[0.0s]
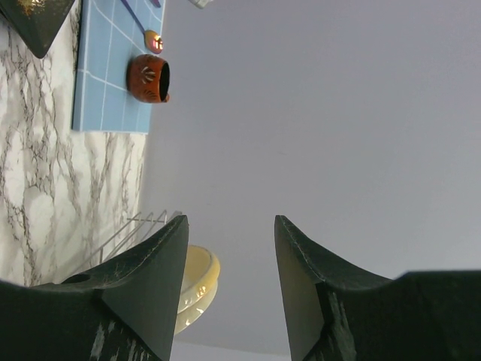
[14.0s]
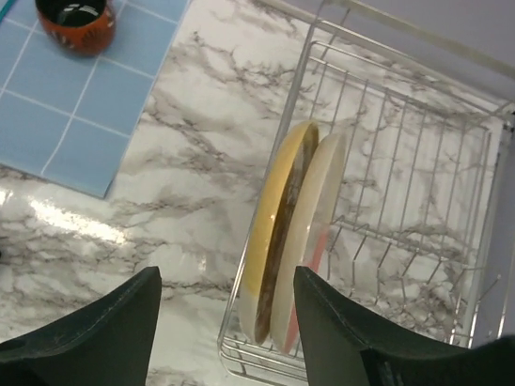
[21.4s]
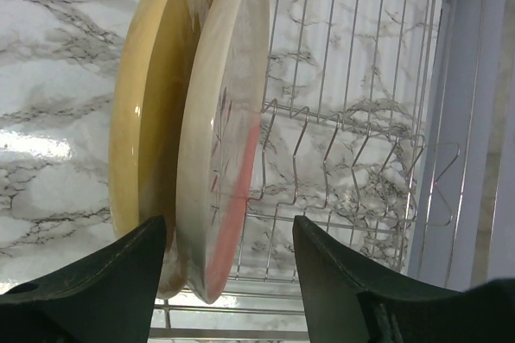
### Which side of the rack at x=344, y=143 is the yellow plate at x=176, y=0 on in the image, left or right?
left

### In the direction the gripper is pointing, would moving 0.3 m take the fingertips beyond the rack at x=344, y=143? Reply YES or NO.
YES

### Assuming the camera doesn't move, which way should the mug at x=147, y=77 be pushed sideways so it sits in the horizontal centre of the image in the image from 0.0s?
right

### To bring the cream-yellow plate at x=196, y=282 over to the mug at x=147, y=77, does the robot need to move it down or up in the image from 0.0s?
up

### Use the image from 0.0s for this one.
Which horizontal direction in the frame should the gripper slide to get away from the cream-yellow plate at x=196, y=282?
right

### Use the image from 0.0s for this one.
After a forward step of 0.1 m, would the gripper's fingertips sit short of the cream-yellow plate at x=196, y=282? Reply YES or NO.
NO

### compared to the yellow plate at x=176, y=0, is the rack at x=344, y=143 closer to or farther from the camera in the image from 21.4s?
farther

